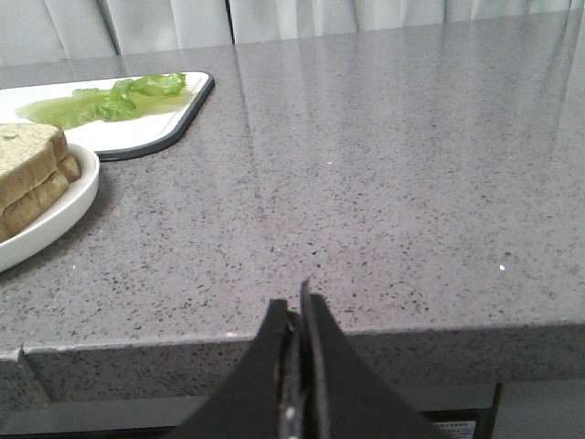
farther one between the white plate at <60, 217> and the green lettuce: the green lettuce
